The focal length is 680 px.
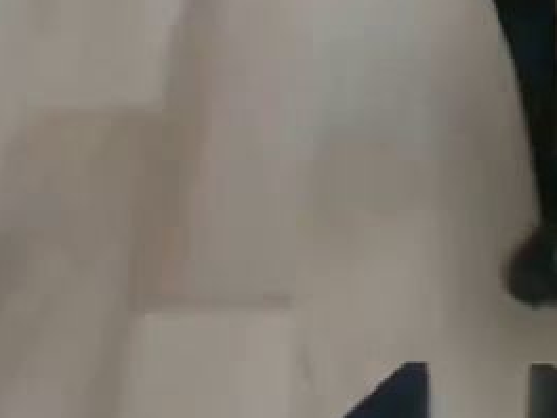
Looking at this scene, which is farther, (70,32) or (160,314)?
(70,32)

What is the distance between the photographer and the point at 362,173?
22.0 centimetres

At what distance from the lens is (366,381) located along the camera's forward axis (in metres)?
0.177

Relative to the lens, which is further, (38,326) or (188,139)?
(188,139)

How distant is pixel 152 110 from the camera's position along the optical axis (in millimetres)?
250

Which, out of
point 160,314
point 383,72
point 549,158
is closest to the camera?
point 549,158

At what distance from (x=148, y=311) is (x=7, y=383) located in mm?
39

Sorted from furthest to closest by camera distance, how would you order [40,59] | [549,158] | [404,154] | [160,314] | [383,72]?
1. [40,59]
2. [383,72]
3. [404,154]
4. [160,314]
5. [549,158]

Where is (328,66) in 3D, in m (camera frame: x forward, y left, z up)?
(0.253, -0.019, 0.051)

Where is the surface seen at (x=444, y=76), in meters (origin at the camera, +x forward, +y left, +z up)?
(0.242, -0.060, 0.048)

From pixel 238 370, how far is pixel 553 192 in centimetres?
9.7

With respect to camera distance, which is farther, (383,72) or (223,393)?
(383,72)

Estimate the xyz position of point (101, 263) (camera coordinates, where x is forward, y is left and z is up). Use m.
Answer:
(0.214, 0.050, -0.017)

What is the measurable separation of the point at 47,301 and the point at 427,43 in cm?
15.6

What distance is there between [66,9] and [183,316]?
14.9 centimetres

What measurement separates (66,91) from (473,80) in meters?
0.143

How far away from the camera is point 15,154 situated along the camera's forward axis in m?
0.246

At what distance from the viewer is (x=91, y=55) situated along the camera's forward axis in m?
0.271

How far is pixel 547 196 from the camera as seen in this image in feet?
0.570

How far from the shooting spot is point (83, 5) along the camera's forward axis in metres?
0.291

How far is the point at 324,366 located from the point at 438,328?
3.3cm

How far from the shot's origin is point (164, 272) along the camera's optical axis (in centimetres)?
20.8

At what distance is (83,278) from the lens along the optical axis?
0.695ft
